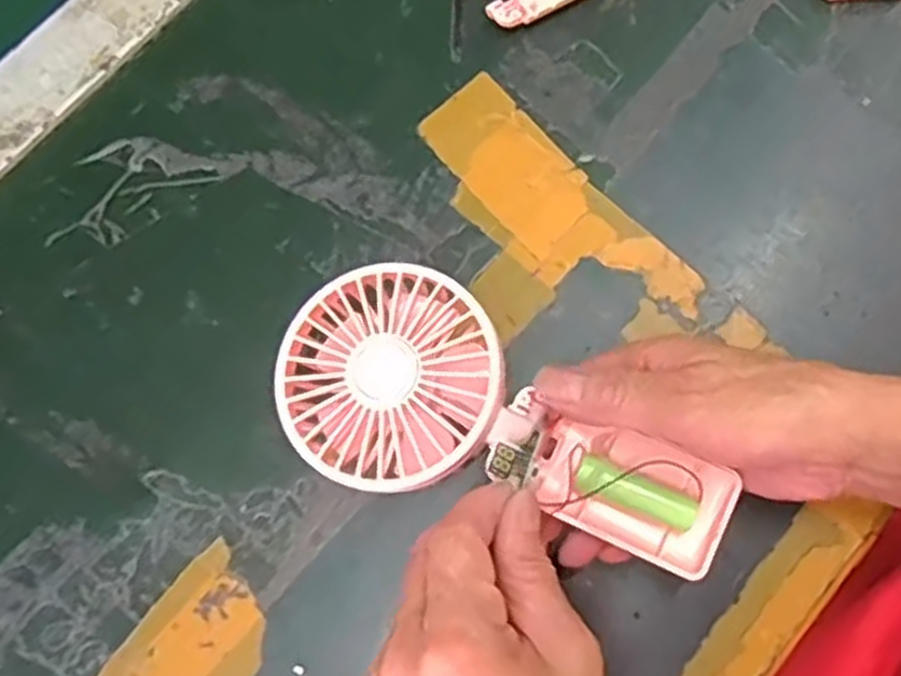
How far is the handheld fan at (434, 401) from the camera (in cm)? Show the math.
Edges: (276, 360), (743, 487)
Physical size ≈ 18.8 cm
Apparent size = √((743 − 276)² + (487 − 360)²) = 484 px
Focal length ≈ 850 px
Distance from the camera = focal length × physical size ÷ apparent size = 850 × 18.8 ÷ 484 = 33.0 cm
